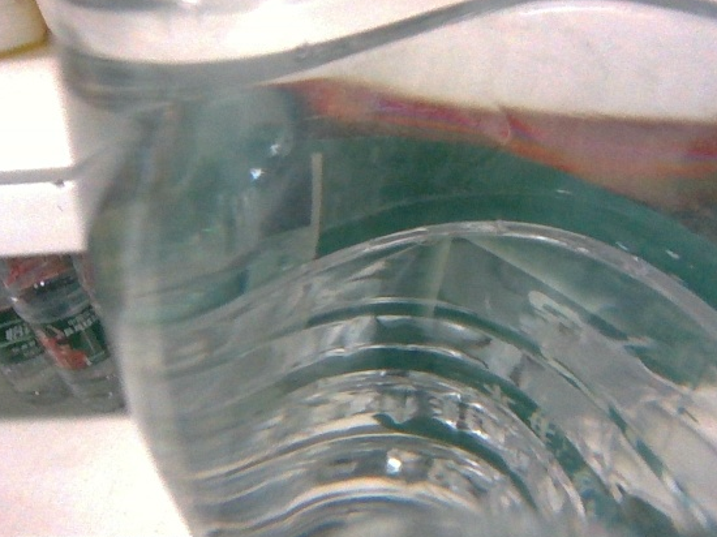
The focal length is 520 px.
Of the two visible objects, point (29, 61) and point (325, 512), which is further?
point (29, 61)

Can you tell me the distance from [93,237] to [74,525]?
0.281 meters

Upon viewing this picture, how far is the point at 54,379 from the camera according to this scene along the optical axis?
460mm

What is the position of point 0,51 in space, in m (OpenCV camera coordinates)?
(-0.227, -0.138, 0.336)

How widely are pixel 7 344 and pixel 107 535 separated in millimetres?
174

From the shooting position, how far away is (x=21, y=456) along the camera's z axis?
436 mm

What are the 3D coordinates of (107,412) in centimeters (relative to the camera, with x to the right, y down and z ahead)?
(-22.0, 12.7, 46.0)

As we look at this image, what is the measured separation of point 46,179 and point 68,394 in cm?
34.4

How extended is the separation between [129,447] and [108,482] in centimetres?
3.1

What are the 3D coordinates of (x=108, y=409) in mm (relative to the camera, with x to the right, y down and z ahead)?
(-218, 124, 456)

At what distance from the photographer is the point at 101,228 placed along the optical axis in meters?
0.223

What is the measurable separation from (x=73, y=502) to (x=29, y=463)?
6.3 centimetres

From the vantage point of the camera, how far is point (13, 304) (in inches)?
15.27

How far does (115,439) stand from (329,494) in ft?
1.291

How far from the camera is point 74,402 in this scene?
475 mm

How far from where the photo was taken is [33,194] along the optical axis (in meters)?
0.207

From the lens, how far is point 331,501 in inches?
4.34

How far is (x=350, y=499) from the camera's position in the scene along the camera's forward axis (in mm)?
121

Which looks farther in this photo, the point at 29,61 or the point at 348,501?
the point at 29,61

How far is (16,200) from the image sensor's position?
20.9cm
